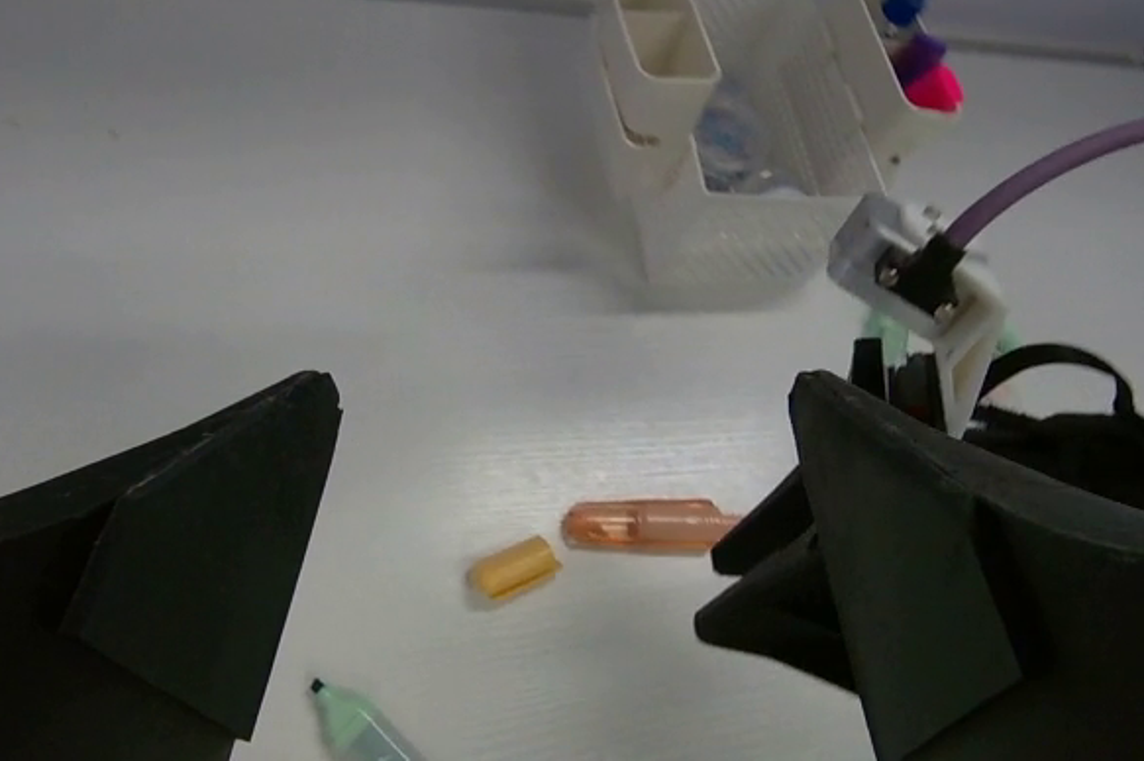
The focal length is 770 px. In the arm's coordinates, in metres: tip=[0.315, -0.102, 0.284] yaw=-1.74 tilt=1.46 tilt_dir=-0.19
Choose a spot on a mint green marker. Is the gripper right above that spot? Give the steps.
Mint green marker: at (358, 732)
Where the gripper would land: (447, 624)
Offset right in the picture: about -0.035 m
Offset up in the picture: about -0.047 m
Picture right, in the arm's axes = (cos(yaw), sin(yaw)) = (cos(-1.74), sin(-1.74)) = (-0.168, -0.986)
Picture up, in the arm's axes = (-sin(yaw), cos(yaw)) = (0.986, -0.168)
Move = offset right * picture right + offset up * picture up = -0.035 * (-0.168, -0.986) + (-0.047) * (0.986, -0.168) = (-0.040, 0.042) m
New position = tip + move = (0.315, -0.102) + (-0.040, 0.042) = (0.275, -0.060) m
Distance to move = sqrt((-0.040)^2 + 0.042^2) = 0.058 m
Lined up (within 0.02 m)? 0.058 >= 0.02, so no
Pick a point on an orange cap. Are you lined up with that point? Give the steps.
Orange cap: at (615, 524)
Where the gripper would land: (447, 624)
Offset right in the picture: about 0.082 m
Offset up in the picture: about 0.052 m
Picture right, in the arm's axes = (cos(yaw), sin(yaw)) = (cos(-1.74), sin(-1.74)) = (-0.168, -0.986)
Picture up, in the arm's axes = (-sin(yaw), cos(yaw)) = (0.986, -0.168)
Move = offset right * picture right + offset up * picture up = 0.082 * (-0.168, -0.986) + 0.052 * (0.986, -0.168) = (0.037, -0.090) m
New position = tip + move = (0.315, -0.102) + (0.037, -0.090) = (0.352, -0.192) m
Distance to move = sqrt(0.037^2 + (-0.090)^2) = 0.097 m
Lined up (within 0.02 m)? 0.097 >= 0.02, so no
